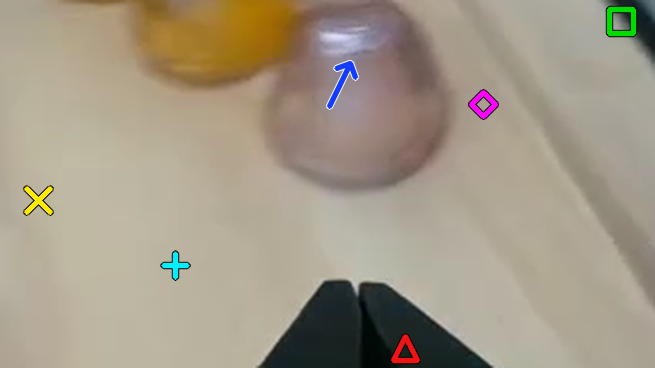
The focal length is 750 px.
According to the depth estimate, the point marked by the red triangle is 3 in from the camera.
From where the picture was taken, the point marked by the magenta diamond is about 11 in away.
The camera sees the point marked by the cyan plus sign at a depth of 10 in.
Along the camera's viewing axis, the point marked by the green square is 19 in out.
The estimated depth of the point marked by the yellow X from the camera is 11 in.
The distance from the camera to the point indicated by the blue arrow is 10 in.
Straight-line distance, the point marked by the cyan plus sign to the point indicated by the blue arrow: 4 in.
